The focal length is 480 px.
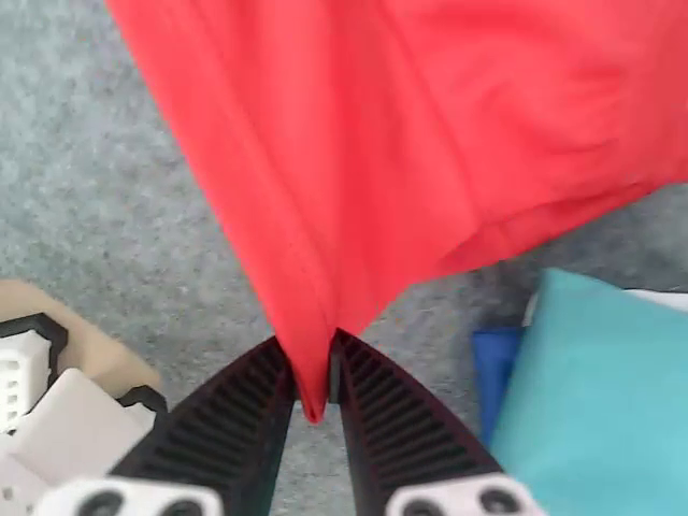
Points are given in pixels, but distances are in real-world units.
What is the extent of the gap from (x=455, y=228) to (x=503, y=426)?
0.082m

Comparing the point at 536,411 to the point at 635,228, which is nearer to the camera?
the point at 536,411

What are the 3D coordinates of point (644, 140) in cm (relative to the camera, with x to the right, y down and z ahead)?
(10.6, -4.3, 17.7)

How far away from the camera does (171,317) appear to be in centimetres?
21.1

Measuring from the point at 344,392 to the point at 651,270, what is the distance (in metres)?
0.167

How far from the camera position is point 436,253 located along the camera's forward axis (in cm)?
18.3

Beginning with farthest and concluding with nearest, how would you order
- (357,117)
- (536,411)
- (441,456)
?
(536,411), (357,117), (441,456)

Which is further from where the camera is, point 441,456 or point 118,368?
point 118,368

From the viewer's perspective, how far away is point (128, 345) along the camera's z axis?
0.707 ft

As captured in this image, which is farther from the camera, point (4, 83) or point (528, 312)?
point (528, 312)

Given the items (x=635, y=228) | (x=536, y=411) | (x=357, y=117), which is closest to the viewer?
(x=357, y=117)

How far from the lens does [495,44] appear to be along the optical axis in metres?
0.168

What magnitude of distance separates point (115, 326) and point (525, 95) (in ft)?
0.624

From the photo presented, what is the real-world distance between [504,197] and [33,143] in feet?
0.583

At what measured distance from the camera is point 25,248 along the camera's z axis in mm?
196

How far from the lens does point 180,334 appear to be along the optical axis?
21.5 centimetres

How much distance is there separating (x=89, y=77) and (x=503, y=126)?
0.490 feet

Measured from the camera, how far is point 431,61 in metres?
0.170

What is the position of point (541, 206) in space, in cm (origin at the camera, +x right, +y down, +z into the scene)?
(7.5, -2.1, 19.4)

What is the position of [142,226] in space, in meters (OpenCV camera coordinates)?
(-0.085, -0.013, 0.195)

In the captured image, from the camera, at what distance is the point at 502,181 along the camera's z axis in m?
0.183

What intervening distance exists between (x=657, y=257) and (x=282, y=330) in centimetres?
17.3

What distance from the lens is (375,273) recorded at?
173 mm
